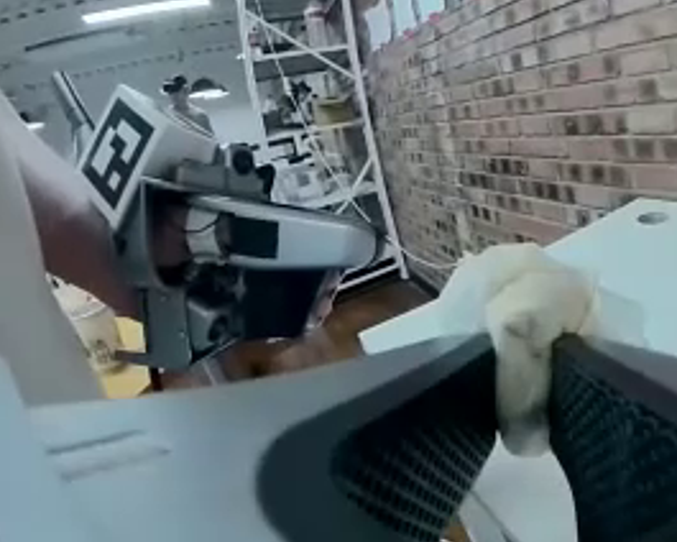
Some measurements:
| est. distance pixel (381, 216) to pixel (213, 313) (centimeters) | 230 |
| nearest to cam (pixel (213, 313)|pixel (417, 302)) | pixel (213, 313) |
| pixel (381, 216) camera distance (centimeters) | 249 |
